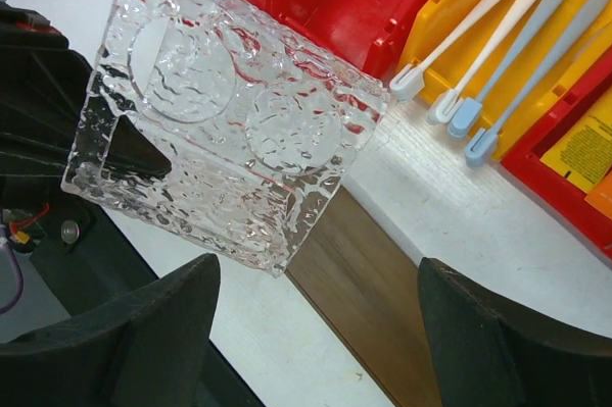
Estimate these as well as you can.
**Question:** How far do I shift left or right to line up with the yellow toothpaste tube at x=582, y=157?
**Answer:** right 0.199m

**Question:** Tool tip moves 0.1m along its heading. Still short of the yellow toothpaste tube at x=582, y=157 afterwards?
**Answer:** yes

